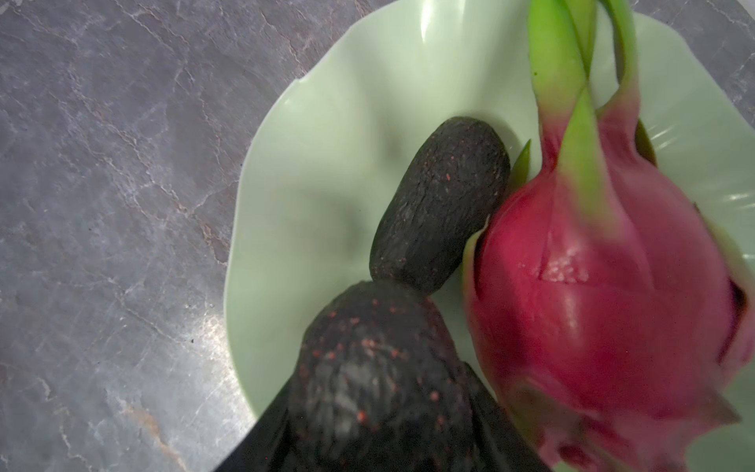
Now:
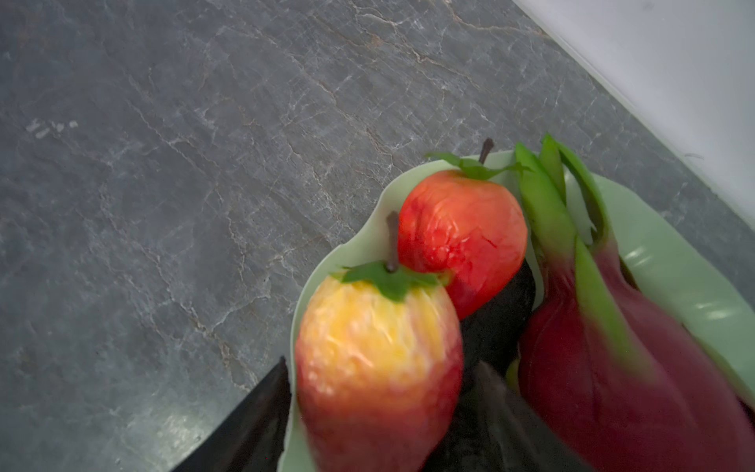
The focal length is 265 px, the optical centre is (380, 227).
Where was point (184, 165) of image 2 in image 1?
[150, 41]
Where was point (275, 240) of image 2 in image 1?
[250, 122]
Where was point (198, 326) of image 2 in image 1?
[180, 207]
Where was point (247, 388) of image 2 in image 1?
[229, 265]
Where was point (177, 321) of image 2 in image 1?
[159, 202]
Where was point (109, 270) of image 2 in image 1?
[89, 152]
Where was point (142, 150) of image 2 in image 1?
[105, 24]
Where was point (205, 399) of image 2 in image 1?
[191, 273]
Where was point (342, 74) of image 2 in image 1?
out of view
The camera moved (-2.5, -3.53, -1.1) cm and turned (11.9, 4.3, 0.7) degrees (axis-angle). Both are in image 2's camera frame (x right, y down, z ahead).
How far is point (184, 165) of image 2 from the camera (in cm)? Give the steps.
In image 1: (150, 41)
Lens distortion: small, but non-square pixels can throw off triangulation
Depth by eye ≈ 20.2 cm
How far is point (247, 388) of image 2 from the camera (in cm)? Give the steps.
In image 1: (229, 265)
Lens distortion: small, but non-square pixels can throw off triangulation
Depth by eye ≈ 16.1 cm
